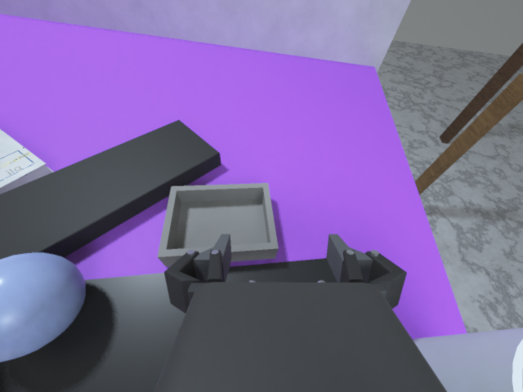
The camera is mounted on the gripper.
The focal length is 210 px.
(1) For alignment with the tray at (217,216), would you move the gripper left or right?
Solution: left
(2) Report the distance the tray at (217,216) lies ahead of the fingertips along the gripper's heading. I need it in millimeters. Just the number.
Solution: 73
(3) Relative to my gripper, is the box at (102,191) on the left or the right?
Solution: left
